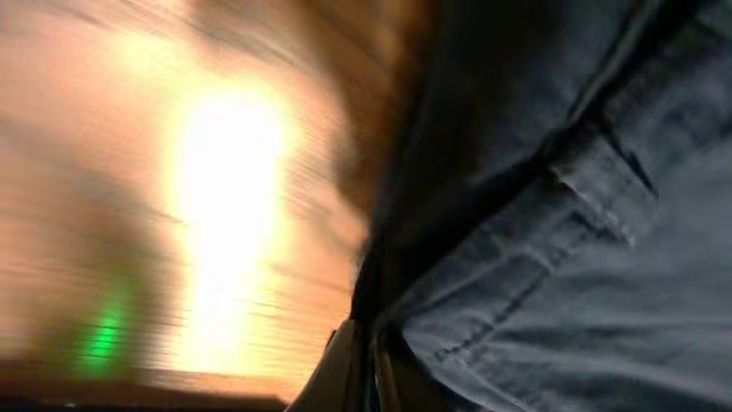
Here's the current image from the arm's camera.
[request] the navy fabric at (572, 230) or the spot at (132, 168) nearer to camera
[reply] the spot at (132, 168)
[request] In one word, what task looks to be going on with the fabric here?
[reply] Handling
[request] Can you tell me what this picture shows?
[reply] A close, blurry view shows dark blue-grey fabric with a stitched seam and a loop-like strip, next to a shiny brown wood-like surface with a bright glare and a green glow.
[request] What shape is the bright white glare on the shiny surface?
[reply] It is roughly a tall rectangle with soft edges.
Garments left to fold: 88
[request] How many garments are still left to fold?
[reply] 88 garments
